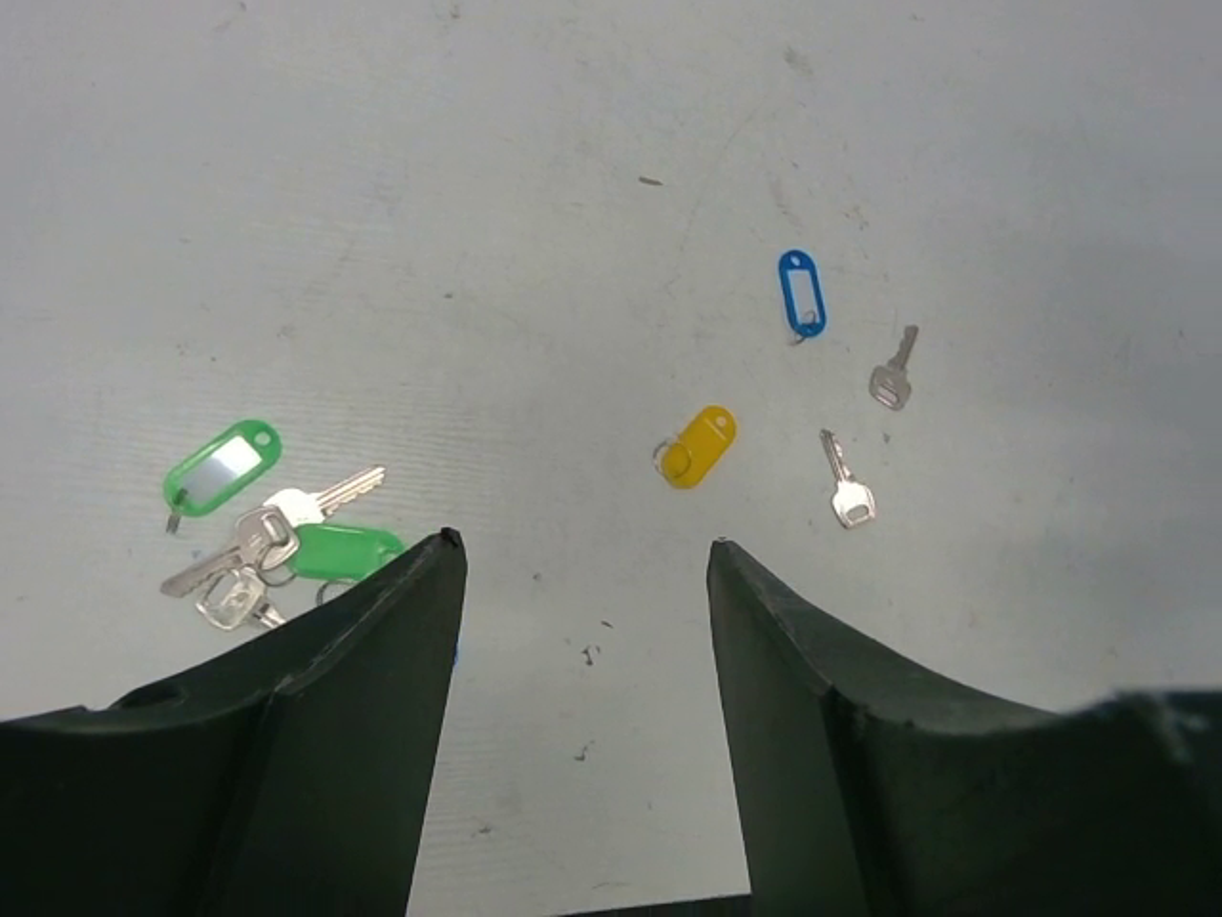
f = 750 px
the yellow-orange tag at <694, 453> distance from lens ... 0.37 meters
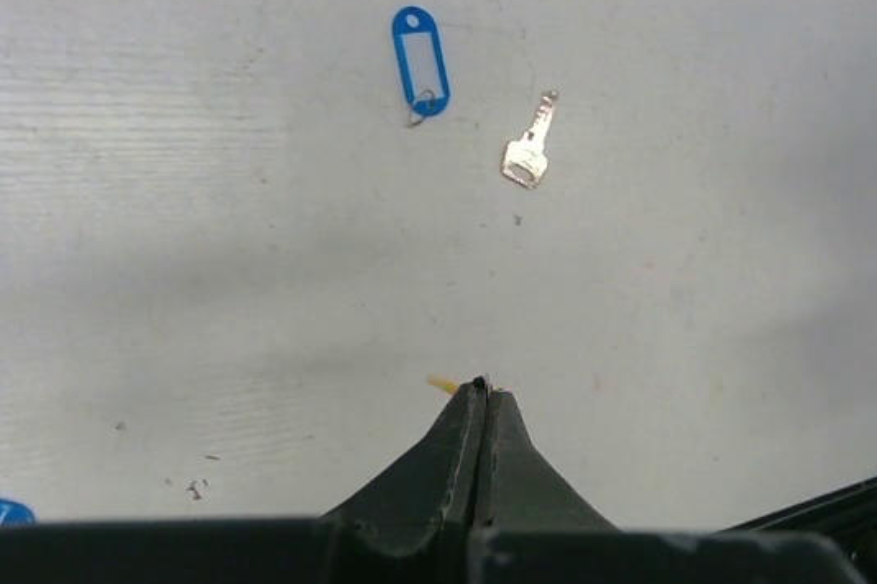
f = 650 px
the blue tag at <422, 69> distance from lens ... 0.30 meters
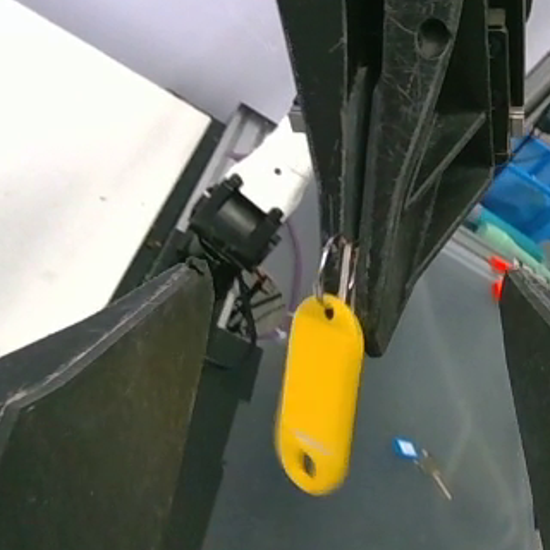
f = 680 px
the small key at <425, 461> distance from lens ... 0.74 meters
